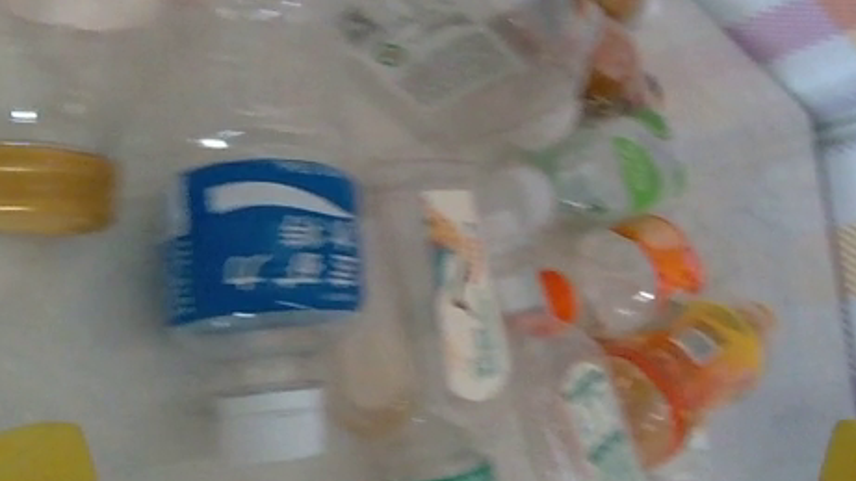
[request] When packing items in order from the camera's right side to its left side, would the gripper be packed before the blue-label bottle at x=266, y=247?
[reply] Yes.
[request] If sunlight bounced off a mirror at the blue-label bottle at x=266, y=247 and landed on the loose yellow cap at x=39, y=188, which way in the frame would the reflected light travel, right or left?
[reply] Left.
